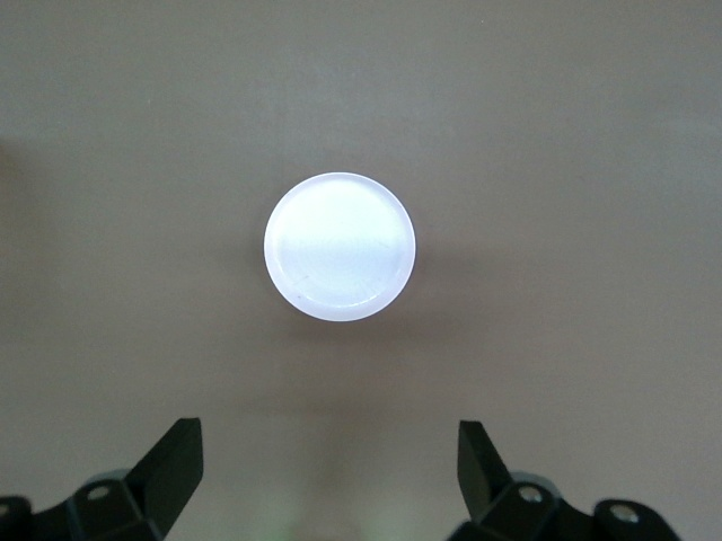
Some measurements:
(1) Could you tell me whether the round white plate would fit into a gap 40 centimeters wide? (Y/N)
Solution: Y
(2) Tell me the distance from the camera to the round white plate. Tell me briefly.
Solution: The depth is 54.1 centimeters.
